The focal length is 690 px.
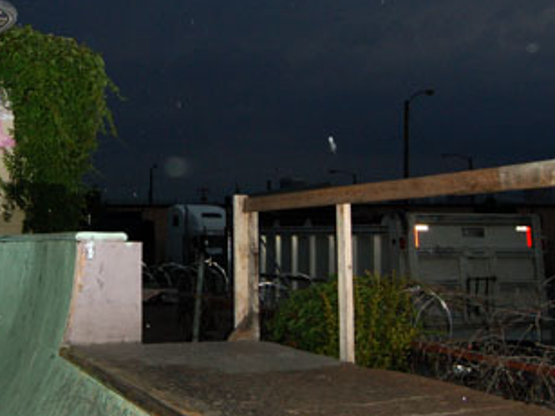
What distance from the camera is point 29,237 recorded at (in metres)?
5.63

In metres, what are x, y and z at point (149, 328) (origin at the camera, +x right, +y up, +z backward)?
(-2.38, -2.22, -12.59)

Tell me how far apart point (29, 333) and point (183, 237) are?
964 inches

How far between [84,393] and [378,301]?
2.78 meters

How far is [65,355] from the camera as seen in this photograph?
14.3ft

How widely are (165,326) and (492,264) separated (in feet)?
19.4

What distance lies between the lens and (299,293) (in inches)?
253

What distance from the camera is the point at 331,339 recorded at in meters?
5.68

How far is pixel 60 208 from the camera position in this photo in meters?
10.7

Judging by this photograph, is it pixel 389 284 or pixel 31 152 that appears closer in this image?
pixel 389 284

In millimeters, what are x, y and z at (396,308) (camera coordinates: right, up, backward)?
(962, -823, -5958)

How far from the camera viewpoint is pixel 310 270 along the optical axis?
1143cm

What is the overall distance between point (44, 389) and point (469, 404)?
2486 millimetres

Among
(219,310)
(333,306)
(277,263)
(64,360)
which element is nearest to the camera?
(64,360)

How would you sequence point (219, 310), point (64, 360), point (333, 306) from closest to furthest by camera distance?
point (64, 360), point (333, 306), point (219, 310)

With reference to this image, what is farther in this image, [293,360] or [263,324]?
[263,324]

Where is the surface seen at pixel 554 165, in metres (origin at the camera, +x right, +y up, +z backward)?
(1.14, 0.19, -3.09)

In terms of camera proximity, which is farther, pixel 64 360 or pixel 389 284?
pixel 389 284

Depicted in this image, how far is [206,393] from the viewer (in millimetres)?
3320

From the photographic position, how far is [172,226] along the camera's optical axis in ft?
101

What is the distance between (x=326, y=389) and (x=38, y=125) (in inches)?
335

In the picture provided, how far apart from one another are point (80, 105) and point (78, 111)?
10cm

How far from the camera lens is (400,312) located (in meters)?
5.99
